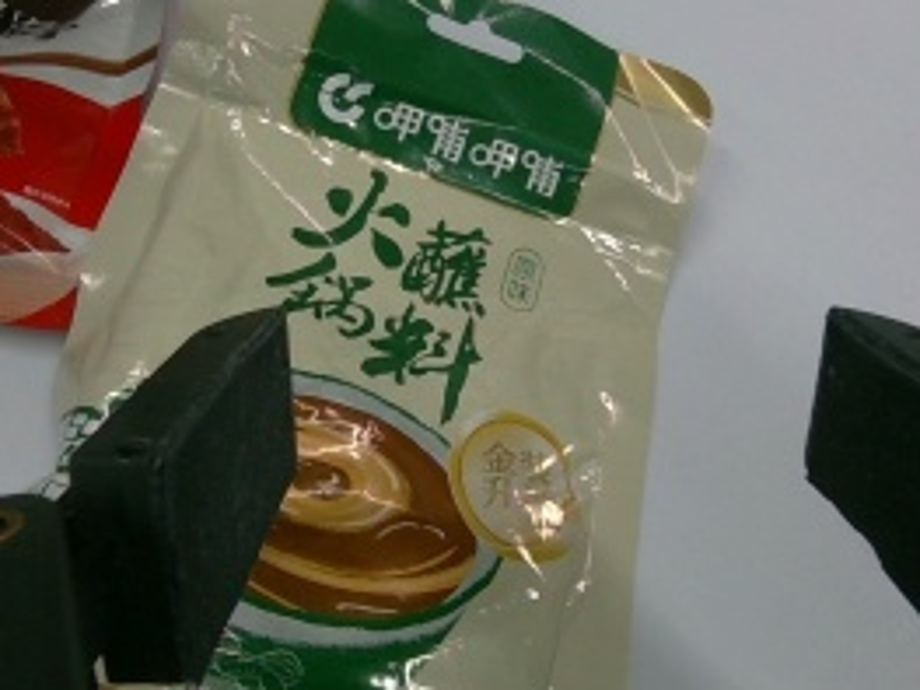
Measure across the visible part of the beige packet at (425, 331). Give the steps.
Actual size ≈ 12.2 cm
Opposite edges: (87, 283), (651, 364)
Apparent size = √((651 − 87)² + (364 − 283)²) = 570 px
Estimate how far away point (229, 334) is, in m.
0.088
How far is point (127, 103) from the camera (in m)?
0.184
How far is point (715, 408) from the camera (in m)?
0.173
